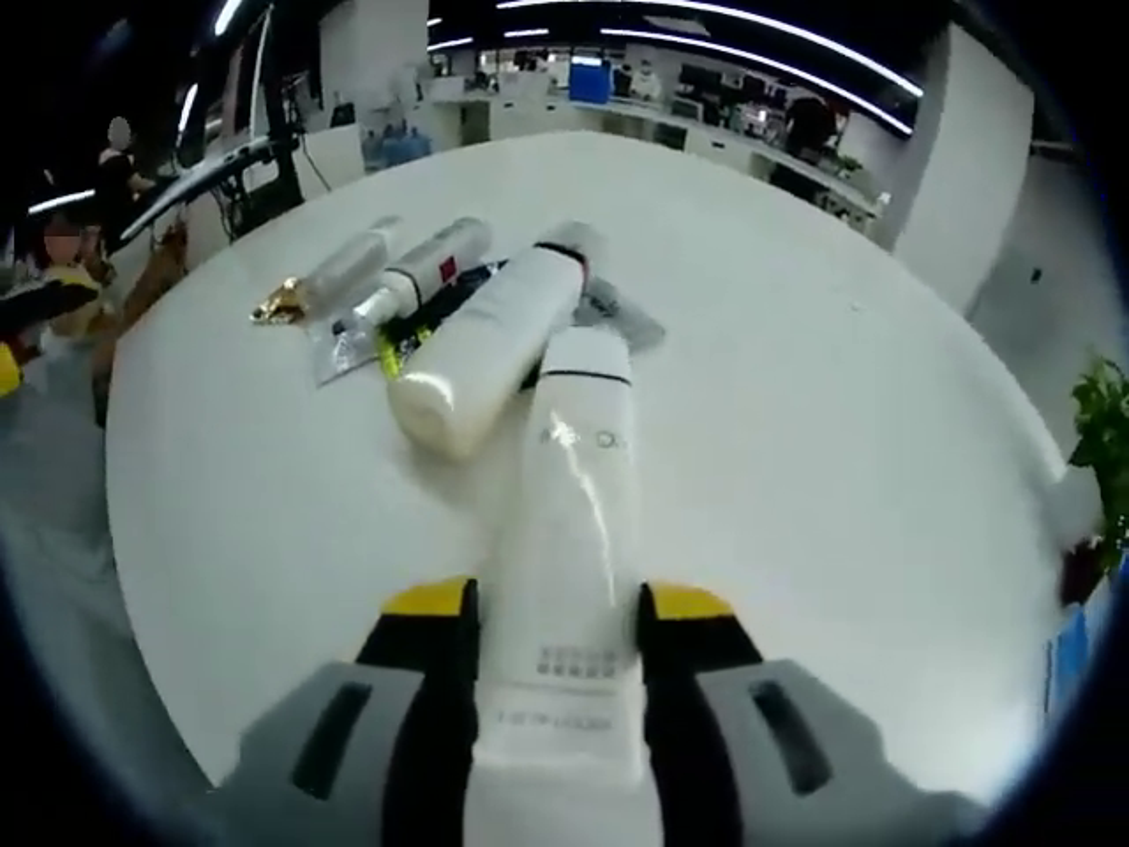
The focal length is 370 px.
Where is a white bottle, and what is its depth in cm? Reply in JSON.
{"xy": [452, 389], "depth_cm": 13.5}
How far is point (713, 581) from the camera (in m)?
0.130
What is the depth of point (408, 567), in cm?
12.5
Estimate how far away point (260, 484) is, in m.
0.136
